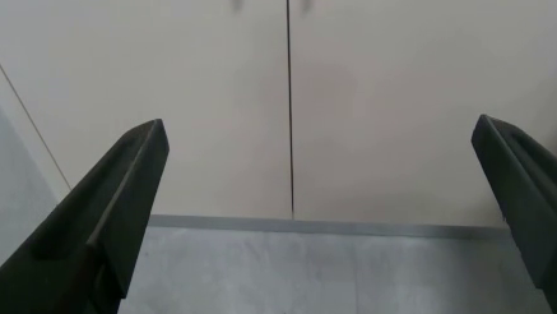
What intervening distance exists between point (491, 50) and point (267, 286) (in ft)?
1.888

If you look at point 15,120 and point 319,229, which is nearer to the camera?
point 15,120

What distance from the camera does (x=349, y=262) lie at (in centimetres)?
84.8

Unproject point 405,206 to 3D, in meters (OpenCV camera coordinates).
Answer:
(0.225, 0.087, 0.731)

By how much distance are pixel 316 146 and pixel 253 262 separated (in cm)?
33.8

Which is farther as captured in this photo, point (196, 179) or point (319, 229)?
point (319, 229)

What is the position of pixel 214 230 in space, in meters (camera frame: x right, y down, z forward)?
(-0.142, 0.162, 0.926)

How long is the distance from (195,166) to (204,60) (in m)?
0.212

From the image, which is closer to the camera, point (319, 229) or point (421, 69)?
point (421, 69)

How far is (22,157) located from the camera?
0.690m

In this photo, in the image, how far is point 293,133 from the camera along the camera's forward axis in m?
0.629

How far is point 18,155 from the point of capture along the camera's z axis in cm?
68.3

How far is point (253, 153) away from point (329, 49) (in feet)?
0.732

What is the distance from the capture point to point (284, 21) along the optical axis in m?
0.500

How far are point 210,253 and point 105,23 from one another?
0.522 metres

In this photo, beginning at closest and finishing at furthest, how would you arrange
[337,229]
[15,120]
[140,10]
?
[140,10] → [15,120] → [337,229]

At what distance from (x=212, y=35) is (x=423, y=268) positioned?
2.004 feet

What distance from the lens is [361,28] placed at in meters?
0.497

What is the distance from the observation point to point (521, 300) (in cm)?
75.7

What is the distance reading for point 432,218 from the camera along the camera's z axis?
2.461 ft

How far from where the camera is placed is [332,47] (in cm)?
51.9

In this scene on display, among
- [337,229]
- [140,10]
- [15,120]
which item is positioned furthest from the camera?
[337,229]

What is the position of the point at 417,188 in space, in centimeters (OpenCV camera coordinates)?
(23.4, 5.3, 69.5)
